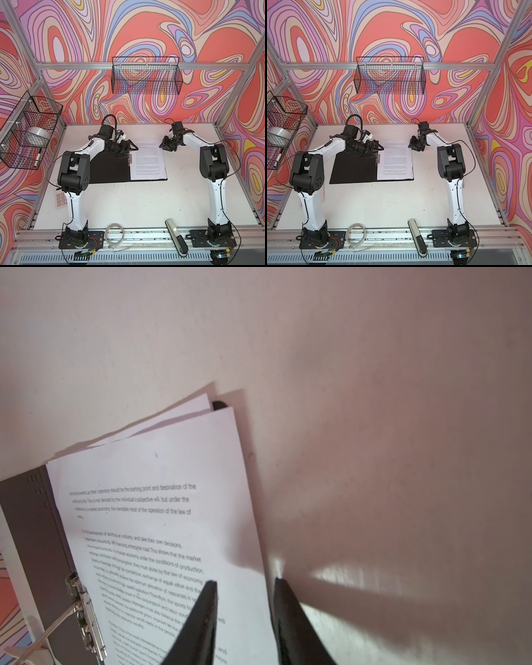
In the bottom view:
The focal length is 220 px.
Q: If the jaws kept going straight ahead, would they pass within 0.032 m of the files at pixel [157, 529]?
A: no
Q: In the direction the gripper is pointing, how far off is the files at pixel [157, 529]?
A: The approach-axis offset between the TCP and the files at pixel [157, 529] is 4.7 cm.
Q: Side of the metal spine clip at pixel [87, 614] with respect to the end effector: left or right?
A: Relative to the gripper, the metal spine clip at pixel [87, 614] is on the left.
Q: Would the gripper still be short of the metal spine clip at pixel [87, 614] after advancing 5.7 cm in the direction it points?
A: yes
